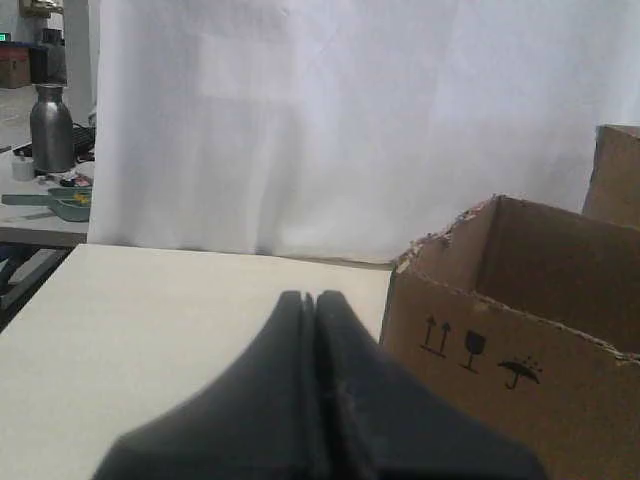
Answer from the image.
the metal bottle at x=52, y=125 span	16 cm
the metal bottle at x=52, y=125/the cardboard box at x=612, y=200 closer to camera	The cardboard box
